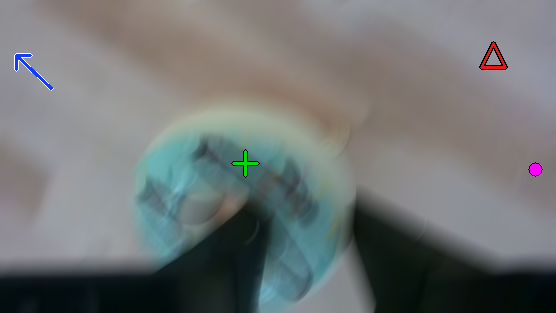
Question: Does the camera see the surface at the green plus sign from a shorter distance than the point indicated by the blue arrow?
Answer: yes

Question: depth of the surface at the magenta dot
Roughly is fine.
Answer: That's 132 mm.

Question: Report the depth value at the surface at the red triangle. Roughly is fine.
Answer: Around 124 mm.

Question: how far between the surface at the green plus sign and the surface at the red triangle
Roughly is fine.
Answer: roughly 121 mm

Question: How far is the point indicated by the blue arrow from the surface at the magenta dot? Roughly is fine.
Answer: approx 282 mm

